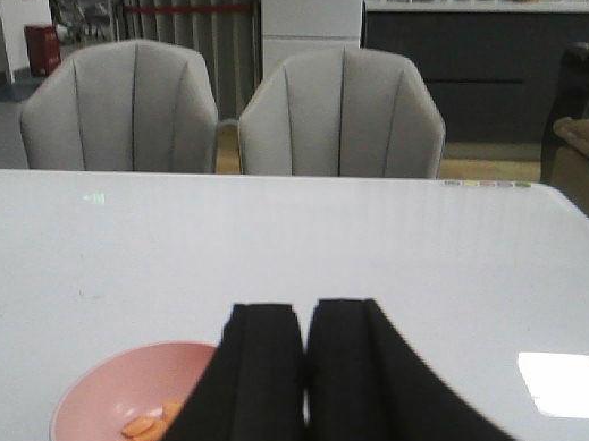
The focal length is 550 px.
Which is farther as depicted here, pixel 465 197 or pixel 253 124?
pixel 253 124

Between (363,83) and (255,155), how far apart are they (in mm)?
295

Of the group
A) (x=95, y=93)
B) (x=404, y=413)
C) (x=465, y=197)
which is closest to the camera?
(x=404, y=413)

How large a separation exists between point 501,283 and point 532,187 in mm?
305

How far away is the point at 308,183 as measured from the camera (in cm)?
88.1

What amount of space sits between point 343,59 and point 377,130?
0.188 meters

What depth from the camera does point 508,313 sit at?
0.556 m

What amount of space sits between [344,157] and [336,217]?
0.541 m

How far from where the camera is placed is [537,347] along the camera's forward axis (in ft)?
1.667

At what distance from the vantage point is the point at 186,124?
1265 millimetres

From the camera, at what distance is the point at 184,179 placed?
897 mm

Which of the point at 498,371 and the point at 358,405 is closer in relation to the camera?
the point at 358,405

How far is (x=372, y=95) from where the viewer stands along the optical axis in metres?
1.234

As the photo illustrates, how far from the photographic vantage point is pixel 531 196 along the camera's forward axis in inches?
32.14

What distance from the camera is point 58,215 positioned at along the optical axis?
0.776 meters

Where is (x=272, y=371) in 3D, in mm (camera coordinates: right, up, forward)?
(-3, -24, 92)

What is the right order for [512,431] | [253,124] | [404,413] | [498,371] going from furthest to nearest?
1. [253,124]
2. [498,371]
3. [512,431]
4. [404,413]

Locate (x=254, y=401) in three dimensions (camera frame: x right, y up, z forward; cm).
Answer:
(-0.6, -2.7, 8.5)

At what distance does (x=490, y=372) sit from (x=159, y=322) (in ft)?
0.999

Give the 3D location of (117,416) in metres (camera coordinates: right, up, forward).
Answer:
(-0.125, -0.138, 0.405)

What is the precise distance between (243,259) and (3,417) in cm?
29.3

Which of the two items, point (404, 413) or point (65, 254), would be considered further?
point (65, 254)

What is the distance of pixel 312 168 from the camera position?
128.5 cm
